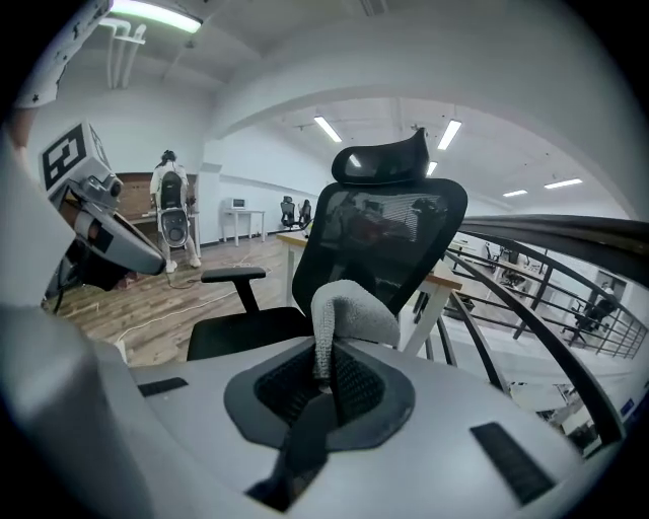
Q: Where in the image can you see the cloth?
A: (x=355, y=315)
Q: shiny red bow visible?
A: no
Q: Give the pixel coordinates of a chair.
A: (x=385, y=234)
